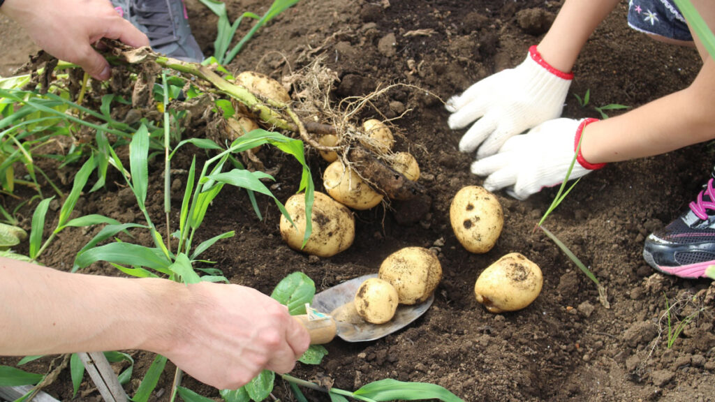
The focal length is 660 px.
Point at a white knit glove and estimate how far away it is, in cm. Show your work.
Pixel: (536, 159)
Edge pixels: (483, 183), (596, 120)
Apparent span = √((596 - 483)² + (183 - 120)²) = 129 px
True span ≈ 15.9 cm
Distance = focal length × true span / apparent span = 660 × 15.9 / 129 = 81.3 cm
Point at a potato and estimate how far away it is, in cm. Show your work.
Pixel: (323, 225)
Edge pixels: (280, 217), (354, 233)
Apparent span = √((354 - 280)² + (233 - 217)²) = 76 px
True span ≈ 8.5 cm
Distance = focal length × true span / apparent span = 660 × 8.5 / 76 = 73.8 cm
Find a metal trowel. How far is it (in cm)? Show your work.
Pixel: (347, 318)
Edge pixels: (295, 317), (424, 313)
Apparent span = √((424 - 295)² + (317 - 313)²) = 129 px
True span ≈ 13.6 cm
Distance = focal length × true span / apparent span = 660 × 13.6 / 129 = 69.6 cm
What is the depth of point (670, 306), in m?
0.726
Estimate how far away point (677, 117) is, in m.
0.681
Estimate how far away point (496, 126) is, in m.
0.864
